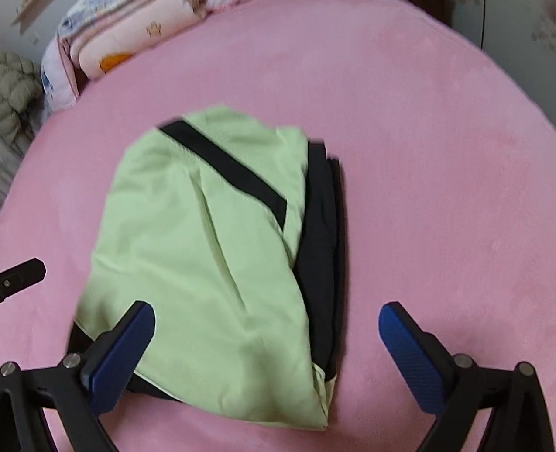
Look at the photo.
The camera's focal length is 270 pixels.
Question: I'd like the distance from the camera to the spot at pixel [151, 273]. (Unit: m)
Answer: From where the picture was taken, the spot at pixel [151, 273] is about 0.243 meters away.

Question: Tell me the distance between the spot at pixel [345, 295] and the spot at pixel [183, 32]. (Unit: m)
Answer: Measured in 3D, the distance from the spot at pixel [345, 295] to the spot at pixel [183, 32] is 1.082 meters.

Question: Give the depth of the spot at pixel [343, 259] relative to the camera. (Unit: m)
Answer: The distance from the camera to the spot at pixel [343, 259] comes out to 0.223 meters.

